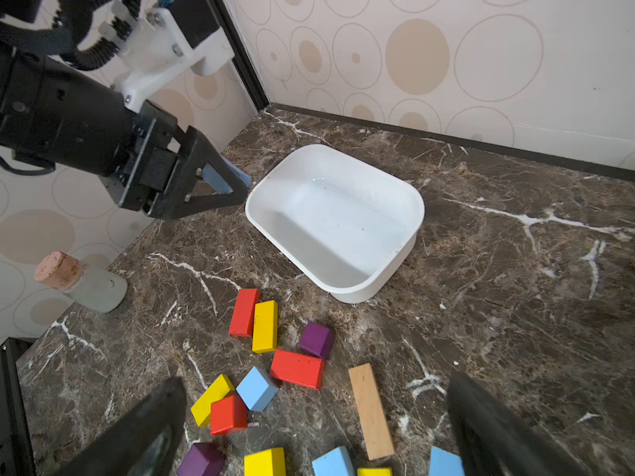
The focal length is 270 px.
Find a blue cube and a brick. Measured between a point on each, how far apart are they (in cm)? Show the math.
Blue cube: pixel (257, 390), depth ≈ 29.5 cm
Brick: pixel (299, 369), depth ≈ 30.7 cm
Difference in the image plane ≈ 4.9 cm
Depth difference = 30.7 − 29.5 = 1.2 cm
Total distance = √(difference in the image plane² + depth difference²) = √(4.9² + 1.2²) = 5.0 cm
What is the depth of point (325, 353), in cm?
30.7
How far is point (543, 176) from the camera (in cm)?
35.4
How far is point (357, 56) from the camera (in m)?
0.478
